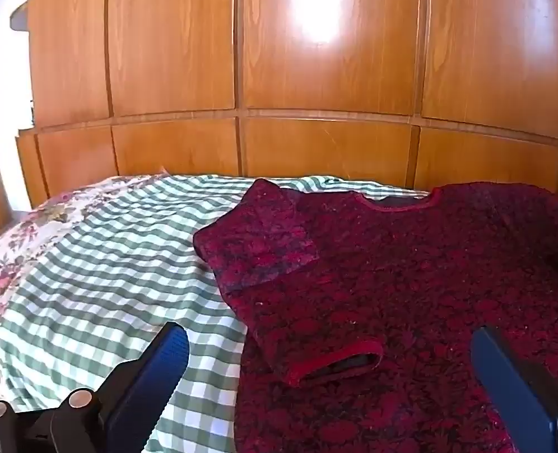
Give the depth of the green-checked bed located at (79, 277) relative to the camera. about 0.429 m
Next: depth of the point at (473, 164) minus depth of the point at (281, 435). about 0.451 m
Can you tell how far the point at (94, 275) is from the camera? about 0.433 m
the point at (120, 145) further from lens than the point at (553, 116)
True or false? true
